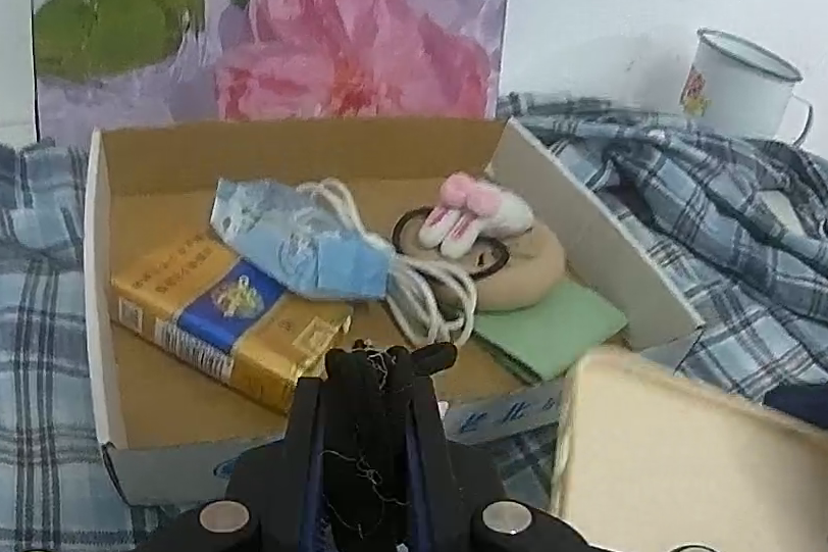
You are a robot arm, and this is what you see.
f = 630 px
Question: Depth relative to the camera, the white enamel mug vs the light blue pouch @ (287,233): closer or farther?
[A] farther [B] closer
Answer: A

Question: Across the image, toward the white enamel mug, which way does the light blue pouch need to go? Left or right?
[A] right [B] left
Answer: A

Question: To get to the green cloth @ (541,339), must the white enamel mug move right or left in the picture?
[A] right [B] left
Answer: B

Question: With the gripper camera view in mind, would the light blue pouch be narrower than 60 millimeters?
[A] No [B] Yes
Answer: B

Question: Which is true of the white enamel mug compared with the green cloth @ (541,339): it is farther from the camera, or it is closer to the camera?
[A] farther [B] closer
Answer: A

Question: The light blue pouch stays where it is. Does the cardboard box @ (145,394) need to move up or down in the image to get there?
[A] down [B] up
Answer: B

